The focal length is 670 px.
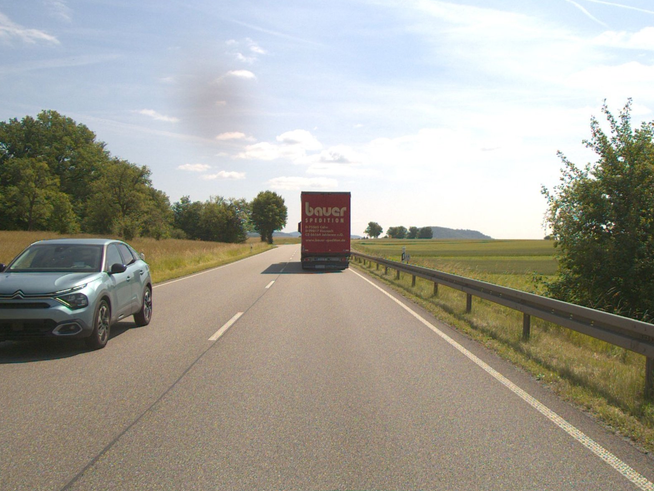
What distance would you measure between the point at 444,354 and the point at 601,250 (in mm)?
6726

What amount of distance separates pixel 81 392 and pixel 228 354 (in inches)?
103

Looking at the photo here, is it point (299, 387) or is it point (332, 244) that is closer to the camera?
point (299, 387)

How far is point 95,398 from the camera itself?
263 inches

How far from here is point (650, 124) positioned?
14.8 m

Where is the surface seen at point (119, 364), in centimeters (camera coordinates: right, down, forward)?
(-259, 142, 849)

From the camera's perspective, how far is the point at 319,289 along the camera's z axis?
2173cm

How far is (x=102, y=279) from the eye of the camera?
10.7 meters

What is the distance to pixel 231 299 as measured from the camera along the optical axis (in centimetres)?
1806

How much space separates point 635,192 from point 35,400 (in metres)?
13.0

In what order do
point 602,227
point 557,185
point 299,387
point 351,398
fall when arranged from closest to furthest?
point 351,398
point 299,387
point 557,185
point 602,227

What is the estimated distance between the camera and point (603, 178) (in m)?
14.1

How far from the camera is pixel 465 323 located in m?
12.6

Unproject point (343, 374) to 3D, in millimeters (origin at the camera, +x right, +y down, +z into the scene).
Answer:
(191, 1436, 7898)

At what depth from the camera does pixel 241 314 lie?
1439cm

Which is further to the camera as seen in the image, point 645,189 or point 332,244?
point 332,244

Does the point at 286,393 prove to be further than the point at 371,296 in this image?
No

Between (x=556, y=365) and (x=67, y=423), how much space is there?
575cm

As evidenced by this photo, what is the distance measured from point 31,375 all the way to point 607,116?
13.1 m

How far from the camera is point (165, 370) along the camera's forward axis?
8086mm

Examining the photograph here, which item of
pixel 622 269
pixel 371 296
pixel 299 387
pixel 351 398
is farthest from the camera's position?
pixel 371 296

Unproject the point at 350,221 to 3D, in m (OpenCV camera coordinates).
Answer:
(1.19, -1.15, 34.01)

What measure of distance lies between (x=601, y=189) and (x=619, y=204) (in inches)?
38.5
